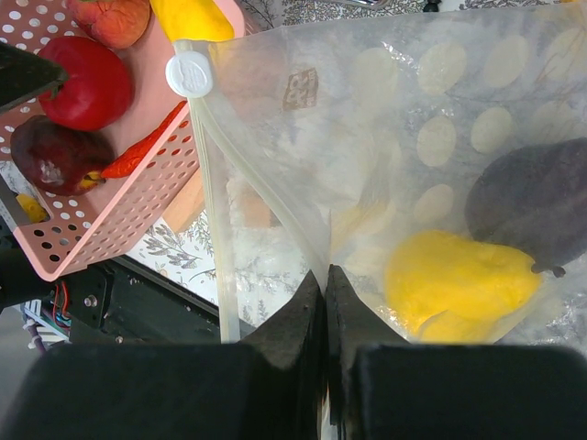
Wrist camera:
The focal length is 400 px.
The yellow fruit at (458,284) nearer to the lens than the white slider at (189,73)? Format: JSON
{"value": false}
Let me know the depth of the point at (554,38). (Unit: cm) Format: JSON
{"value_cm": 24.2}
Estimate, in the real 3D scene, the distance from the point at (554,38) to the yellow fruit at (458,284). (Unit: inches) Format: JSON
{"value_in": 7.0}
